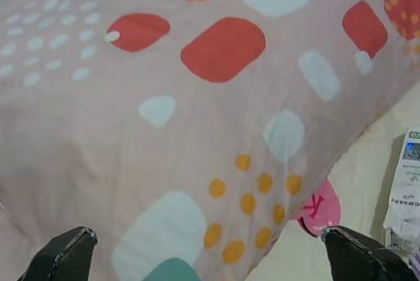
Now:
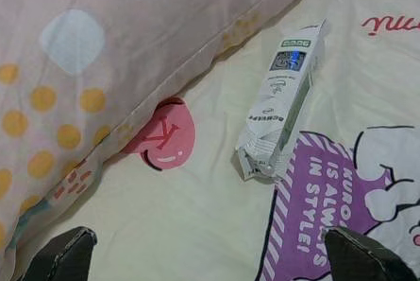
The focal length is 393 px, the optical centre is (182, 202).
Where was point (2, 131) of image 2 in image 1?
[239, 209]
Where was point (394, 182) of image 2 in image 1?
out of view
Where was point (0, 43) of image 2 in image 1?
[237, 136]
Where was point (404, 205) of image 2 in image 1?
out of view
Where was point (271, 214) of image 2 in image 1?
out of view
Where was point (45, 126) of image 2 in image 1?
[265, 206]
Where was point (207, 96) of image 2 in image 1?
[344, 173]
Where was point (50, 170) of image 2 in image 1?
[264, 242]
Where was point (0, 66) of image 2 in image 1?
[238, 156]
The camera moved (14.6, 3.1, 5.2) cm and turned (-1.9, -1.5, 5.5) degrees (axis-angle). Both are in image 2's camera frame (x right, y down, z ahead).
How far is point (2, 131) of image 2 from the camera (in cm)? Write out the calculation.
Same point in image 1: (239, 209)
Lens distortion: small
Without the rotation = (239, 209) rotated by (1.9, 1.5, -5.5) degrees = (249, 190)
Shift in x = 249 - 2 = 247 px
Pixels from centre = 249 - 182 = 67 px
Depth = (focal length × move right - pixels from centre × move ahead) / shift = (393 × 14.6 - 67 × 5.2) / 247 = (5737.8 - 348.4) / 247 = 5389.4 / 247 = 21.8 cm
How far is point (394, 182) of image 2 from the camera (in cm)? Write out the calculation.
Same point in image 1: out of view, so can't triangulate
Estimated depth ≈ 30.0 cm
